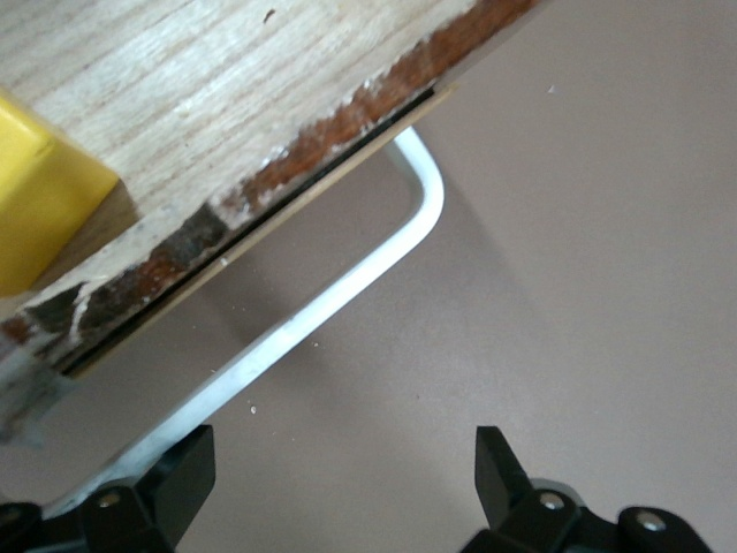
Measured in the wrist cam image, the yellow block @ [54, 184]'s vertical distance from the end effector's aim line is 93 mm up.
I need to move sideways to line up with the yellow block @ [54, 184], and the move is 83 mm left.
